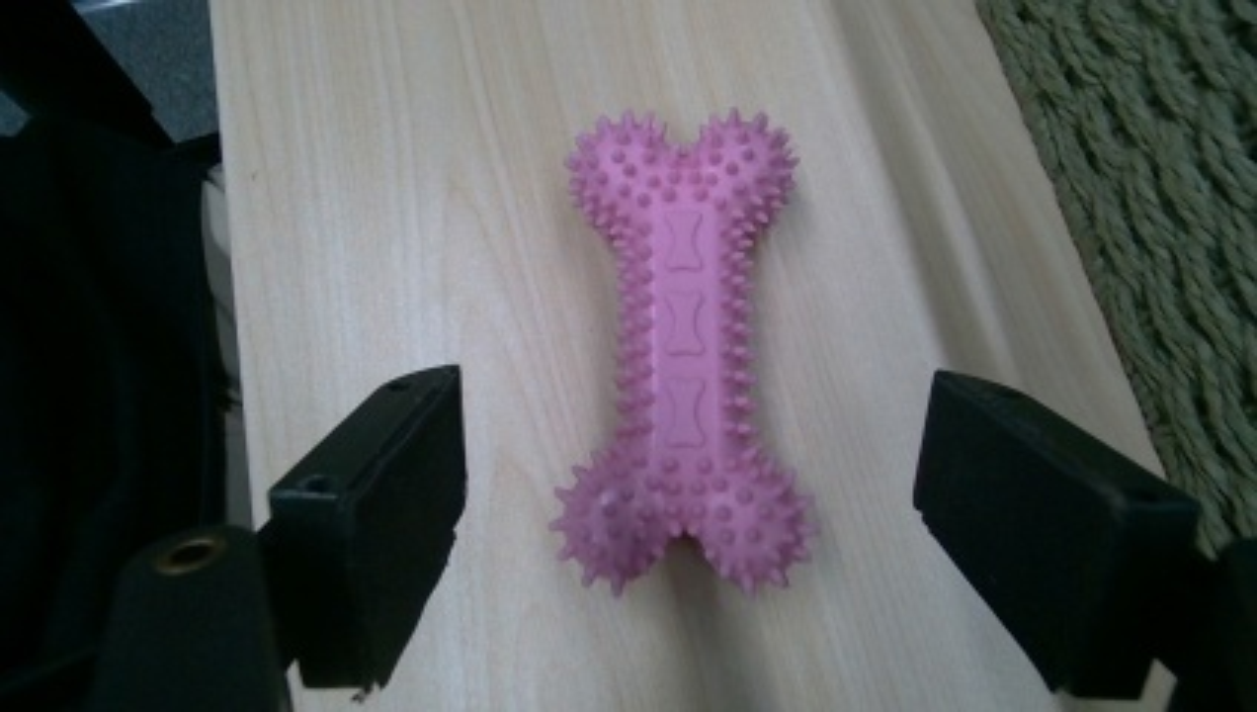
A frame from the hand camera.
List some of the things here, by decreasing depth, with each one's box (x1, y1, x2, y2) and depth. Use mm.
- black fabric: [0, 119, 222, 709], 241 mm
- green knitted fabric: [978, 0, 1257, 549], 148 mm
- pink rubber bone toy: [551, 110, 812, 593], 142 mm

